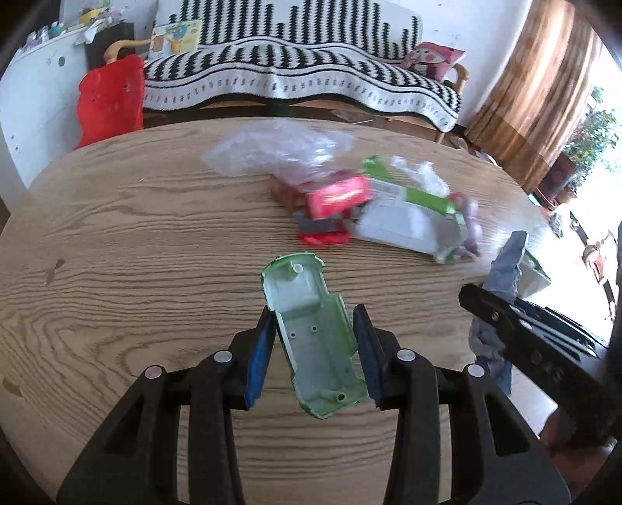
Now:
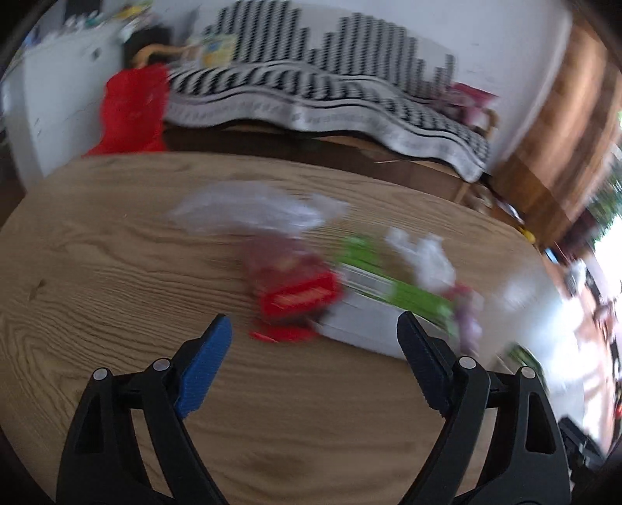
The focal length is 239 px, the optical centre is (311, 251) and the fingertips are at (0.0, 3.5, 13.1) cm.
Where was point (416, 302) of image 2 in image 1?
[429, 203]
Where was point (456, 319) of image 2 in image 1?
[461, 217]
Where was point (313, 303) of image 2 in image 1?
[352, 200]
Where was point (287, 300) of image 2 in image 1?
[332, 199]
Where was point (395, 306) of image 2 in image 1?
[415, 204]
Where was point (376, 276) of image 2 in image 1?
[392, 184]
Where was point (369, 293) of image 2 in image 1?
[391, 196]
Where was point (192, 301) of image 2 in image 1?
[235, 230]
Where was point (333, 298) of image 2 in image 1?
[366, 197]
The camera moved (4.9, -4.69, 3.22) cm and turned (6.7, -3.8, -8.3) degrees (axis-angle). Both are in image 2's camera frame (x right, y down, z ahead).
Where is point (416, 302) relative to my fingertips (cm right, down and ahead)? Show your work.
Same point in image 1: (429, 203)
Lens distortion: too large to triangulate
Depth ≈ 17.5 cm
Right of the camera ≈ 8.4 cm
Down from the camera ≈ 4.0 cm
From the fingertips = (right, down, depth) - fingertips = (8.4, 4.0, 17.5) - (0.0, 3.5, 13.1) = (8.4, 0.5, 4.4) cm
Would the fingertips close on that exact spot? no
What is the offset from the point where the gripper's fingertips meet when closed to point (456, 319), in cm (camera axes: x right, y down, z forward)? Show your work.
Same point in image 1: (461, 217)
Lens distortion: too large to triangulate
Depth ≈ 17.7 cm
Right of the camera ≈ 12.8 cm
Down from the camera ≈ 6.0 cm
From the fingertips = (right, down, depth) - fingertips = (12.8, 6.0, 17.7) - (0.0, 3.5, 13.1) = (12.8, 2.5, 4.6) cm
Would the fingertips close on that exact spot? no
